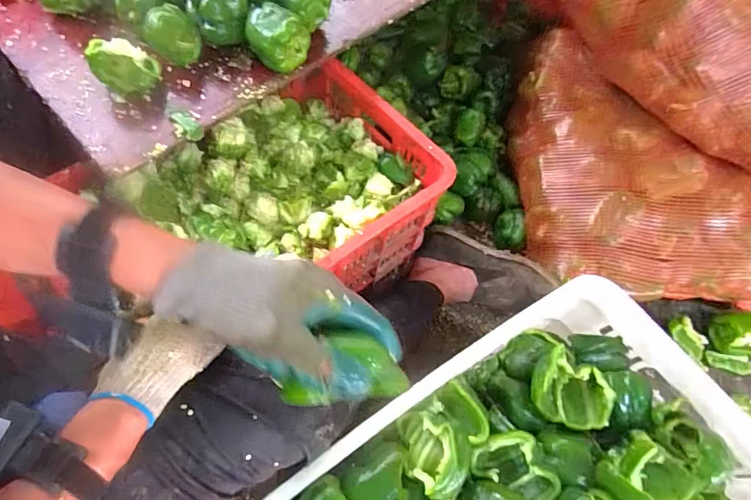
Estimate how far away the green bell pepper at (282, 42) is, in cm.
60.5
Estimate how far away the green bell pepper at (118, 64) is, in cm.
57.2
